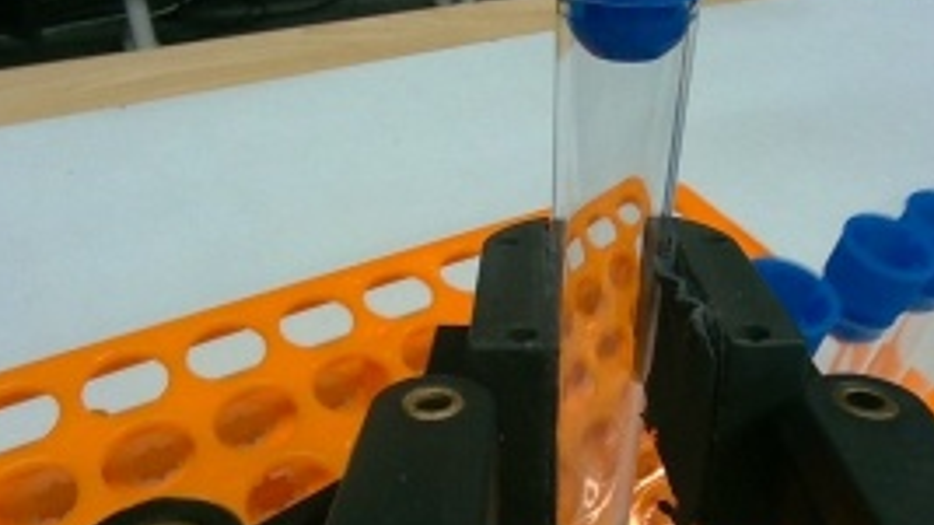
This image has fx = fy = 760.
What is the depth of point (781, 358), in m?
0.073
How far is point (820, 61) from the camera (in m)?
0.473
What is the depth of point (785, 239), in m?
0.323
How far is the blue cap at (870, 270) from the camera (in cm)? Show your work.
Physical span ≈ 1.5 cm
Edge pixels: (840, 240), (906, 307)
Apparent span = √((906 - 840)² + (307 - 240)²) = 94 px
Depth = focal length · physical span / apparent span = 760 · 1.5 / 94 = 12.1 cm
